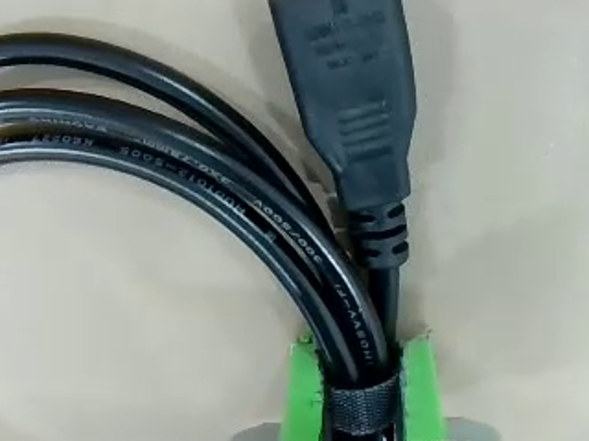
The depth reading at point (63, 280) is 15 cm.
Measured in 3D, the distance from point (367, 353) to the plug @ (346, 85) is 5 cm.
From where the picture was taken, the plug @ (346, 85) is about 12 cm away.
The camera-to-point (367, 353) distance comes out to 13 cm.
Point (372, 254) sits 13 cm from the camera.
